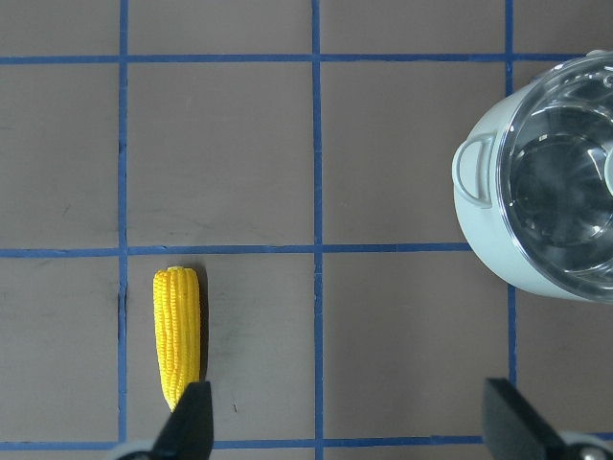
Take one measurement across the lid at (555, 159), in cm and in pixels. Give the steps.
True size ≈ 20.6 cm
Edges: (555, 67), (555, 283)
Apparent size = 283 - 67 = 216 px
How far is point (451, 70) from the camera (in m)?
0.555
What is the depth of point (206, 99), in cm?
55.1
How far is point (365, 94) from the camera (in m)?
0.553
